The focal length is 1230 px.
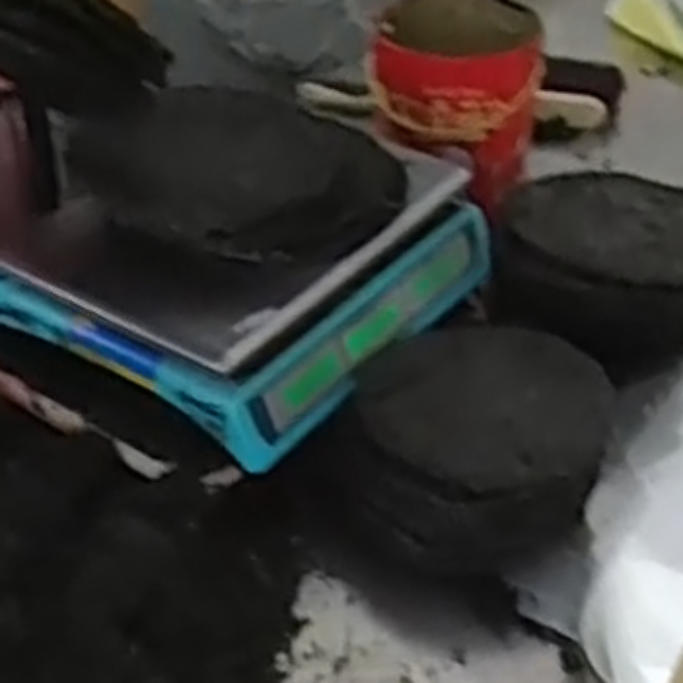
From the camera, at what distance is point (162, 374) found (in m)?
0.91

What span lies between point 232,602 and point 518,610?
0.21 metres

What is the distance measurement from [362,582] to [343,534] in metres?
0.04

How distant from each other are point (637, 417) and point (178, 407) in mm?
427

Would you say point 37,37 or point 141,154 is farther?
point 141,154

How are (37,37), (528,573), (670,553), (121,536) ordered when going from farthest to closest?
(670,553)
(528,573)
(121,536)
(37,37)

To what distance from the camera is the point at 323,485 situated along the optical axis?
3.191ft

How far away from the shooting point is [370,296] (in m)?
0.99

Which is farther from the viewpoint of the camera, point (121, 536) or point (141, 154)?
point (141, 154)

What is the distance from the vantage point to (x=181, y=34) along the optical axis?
1.75m

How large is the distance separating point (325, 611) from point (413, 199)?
351 millimetres

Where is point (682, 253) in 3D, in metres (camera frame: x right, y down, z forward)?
(0.296, -0.075, 1.074)

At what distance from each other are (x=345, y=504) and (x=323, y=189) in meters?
0.24

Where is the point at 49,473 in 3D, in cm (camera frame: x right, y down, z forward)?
(-21.3, 9.8, 91.3)

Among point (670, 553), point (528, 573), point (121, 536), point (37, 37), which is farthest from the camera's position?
point (670, 553)

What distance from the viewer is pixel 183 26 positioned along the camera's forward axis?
175.3cm

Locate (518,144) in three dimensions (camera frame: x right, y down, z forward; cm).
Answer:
(18.6, -20.2, 131.4)

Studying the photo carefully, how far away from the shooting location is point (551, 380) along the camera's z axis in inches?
37.63

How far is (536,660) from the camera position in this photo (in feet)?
2.85

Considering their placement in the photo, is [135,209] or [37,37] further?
[135,209]

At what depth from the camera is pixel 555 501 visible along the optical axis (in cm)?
91.7

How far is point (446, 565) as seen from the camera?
3.084ft

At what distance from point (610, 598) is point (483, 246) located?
358mm
